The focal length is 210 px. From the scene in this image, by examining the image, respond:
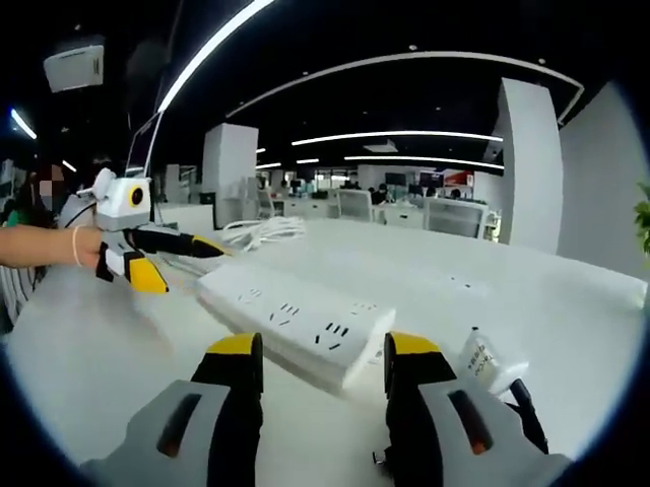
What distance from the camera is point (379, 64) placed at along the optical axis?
1.989m

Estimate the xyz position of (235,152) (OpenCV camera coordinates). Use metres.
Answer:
(-1.935, -1.942, 4.102)

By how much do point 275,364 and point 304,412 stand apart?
4.9 cm

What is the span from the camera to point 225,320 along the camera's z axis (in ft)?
0.623

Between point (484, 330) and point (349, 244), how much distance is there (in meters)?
0.390

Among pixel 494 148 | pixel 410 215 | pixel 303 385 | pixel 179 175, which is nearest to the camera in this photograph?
pixel 303 385

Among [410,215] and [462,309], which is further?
[410,215]

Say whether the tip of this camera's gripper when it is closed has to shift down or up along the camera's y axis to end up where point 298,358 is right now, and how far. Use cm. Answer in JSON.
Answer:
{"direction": "down", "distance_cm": 2.6}

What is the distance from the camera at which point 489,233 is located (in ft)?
5.583

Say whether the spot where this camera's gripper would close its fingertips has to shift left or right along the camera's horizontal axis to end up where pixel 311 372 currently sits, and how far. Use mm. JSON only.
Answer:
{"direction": "left", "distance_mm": 20}

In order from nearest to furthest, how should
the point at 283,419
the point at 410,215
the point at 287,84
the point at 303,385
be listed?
1. the point at 283,419
2. the point at 303,385
3. the point at 410,215
4. the point at 287,84

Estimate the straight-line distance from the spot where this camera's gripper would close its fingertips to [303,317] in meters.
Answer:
0.042

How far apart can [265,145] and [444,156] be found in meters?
4.591

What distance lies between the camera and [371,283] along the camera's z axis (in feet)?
0.980

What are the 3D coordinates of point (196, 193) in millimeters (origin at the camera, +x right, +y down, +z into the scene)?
(-3233, -1238, 4666)

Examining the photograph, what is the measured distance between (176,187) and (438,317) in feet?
20.069

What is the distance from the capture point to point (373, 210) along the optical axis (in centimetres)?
241.9

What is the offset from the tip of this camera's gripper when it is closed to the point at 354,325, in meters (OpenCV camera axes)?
(0.011, 0.005, 0.020)

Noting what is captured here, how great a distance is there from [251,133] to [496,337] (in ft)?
17.020

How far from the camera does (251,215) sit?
367.7 centimetres

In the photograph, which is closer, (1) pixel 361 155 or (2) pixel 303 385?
(2) pixel 303 385

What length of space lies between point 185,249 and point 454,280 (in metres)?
0.411

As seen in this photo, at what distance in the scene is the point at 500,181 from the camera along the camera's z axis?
3876 millimetres

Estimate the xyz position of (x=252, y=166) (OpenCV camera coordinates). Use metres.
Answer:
(-1.596, -1.670, 4.390)

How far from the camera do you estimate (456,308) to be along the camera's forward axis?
8.57 inches

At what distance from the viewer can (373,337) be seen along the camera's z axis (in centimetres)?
14.1

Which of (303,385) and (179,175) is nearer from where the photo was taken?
(303,385)
